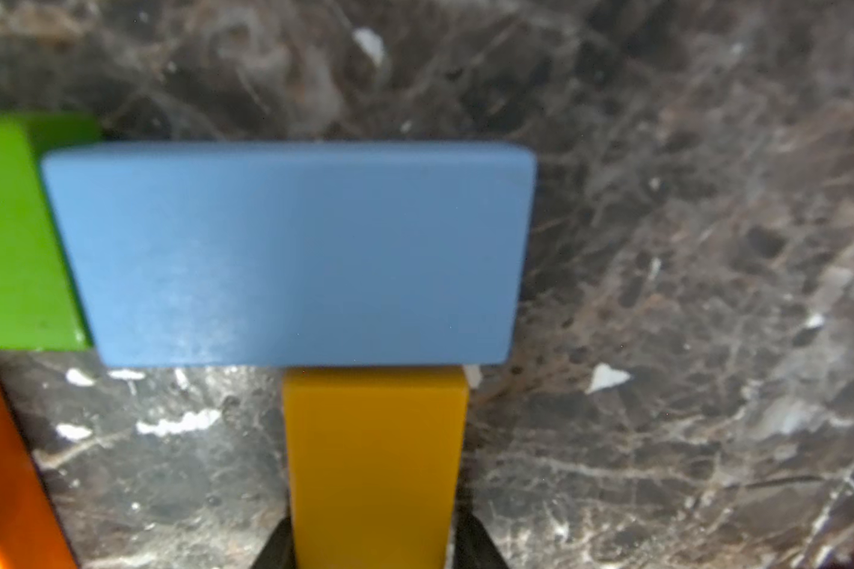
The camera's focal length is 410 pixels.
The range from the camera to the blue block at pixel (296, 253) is 5.3 centimeters.
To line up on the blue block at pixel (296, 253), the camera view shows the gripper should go up.
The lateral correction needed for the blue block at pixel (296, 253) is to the left.
